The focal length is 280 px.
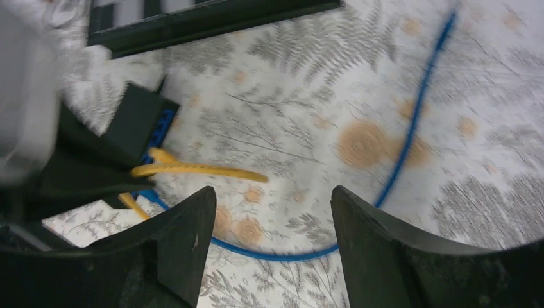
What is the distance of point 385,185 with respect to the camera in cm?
25.0

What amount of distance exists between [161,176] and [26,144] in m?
0.239

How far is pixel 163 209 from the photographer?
1.056ft

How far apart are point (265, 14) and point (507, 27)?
0.733 ft

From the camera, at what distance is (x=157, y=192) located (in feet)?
1.072

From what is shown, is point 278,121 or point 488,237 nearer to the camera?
point 488,237

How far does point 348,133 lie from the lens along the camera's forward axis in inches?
10.49

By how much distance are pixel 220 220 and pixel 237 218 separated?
0.065 feet

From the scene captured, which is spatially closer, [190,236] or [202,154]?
[190,236]

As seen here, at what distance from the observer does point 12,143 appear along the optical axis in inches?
3.71

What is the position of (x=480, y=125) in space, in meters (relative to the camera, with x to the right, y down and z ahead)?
(0.174, -0.027, 0.232)

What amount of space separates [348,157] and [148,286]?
0.220 m

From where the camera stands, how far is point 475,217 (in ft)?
0.737

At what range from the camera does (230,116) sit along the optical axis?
310 mm

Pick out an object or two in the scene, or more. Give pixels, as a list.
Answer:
- blue cable [410,129]

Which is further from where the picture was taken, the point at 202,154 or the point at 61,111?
the point at 202,154

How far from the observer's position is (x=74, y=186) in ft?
0.458

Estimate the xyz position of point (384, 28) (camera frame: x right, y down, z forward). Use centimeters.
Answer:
(10.7, -12.5, 26.8)
